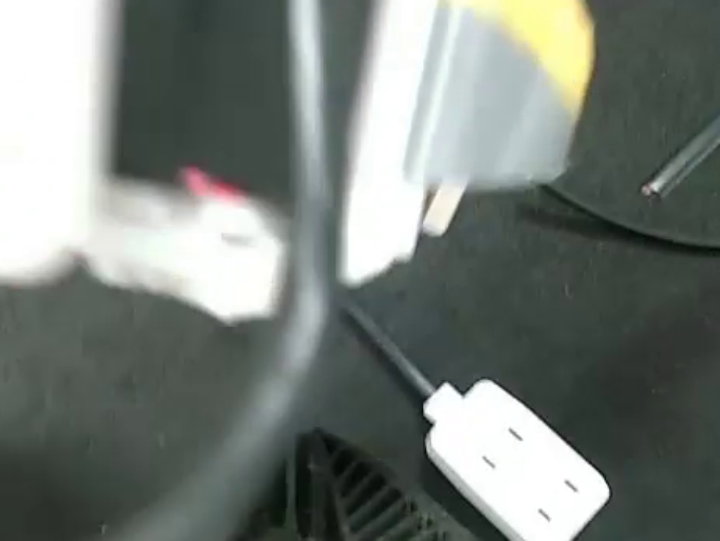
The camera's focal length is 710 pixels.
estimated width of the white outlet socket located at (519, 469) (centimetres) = 3.3
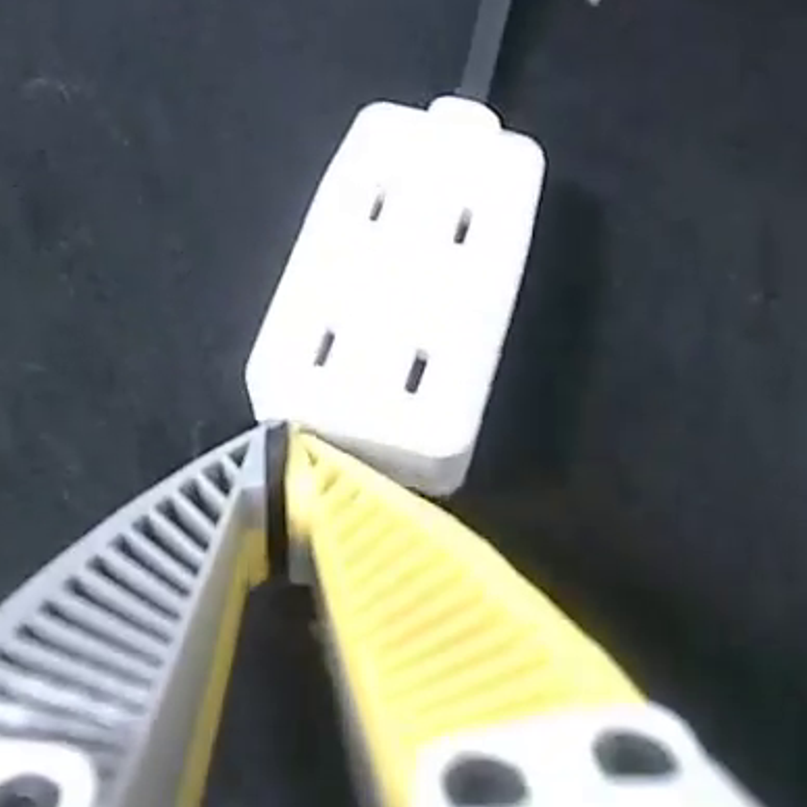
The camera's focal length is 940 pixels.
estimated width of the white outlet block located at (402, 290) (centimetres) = 3.3
